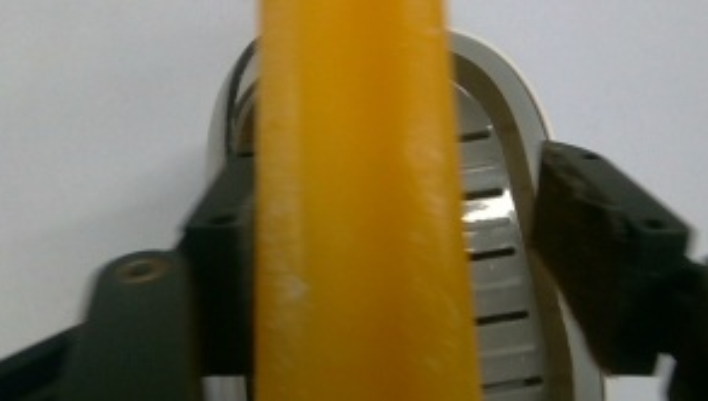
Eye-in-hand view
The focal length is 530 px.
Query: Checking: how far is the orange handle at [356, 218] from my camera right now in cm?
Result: 8.8cm.
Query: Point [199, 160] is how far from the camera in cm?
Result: 17.6cm.
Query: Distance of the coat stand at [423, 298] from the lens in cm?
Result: No coat stand in view, so I can't say.
